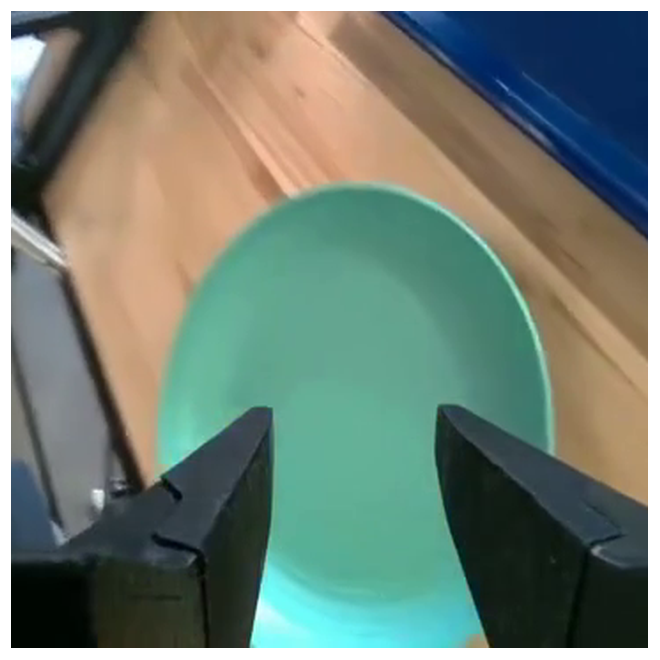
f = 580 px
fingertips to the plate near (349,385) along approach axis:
7.9 in.
